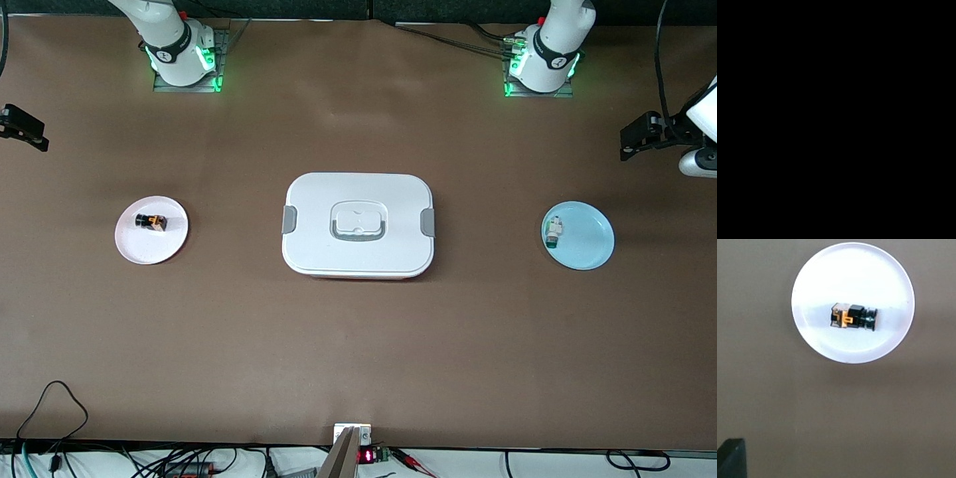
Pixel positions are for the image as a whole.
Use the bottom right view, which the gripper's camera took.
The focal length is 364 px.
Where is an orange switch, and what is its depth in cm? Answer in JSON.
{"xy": [852, 317], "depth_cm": 53.0}
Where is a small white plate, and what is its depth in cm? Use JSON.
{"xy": [858, 275], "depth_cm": 55.6}
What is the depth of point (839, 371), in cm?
58.9
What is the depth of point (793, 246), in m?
0.55
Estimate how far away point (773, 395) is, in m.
0.60
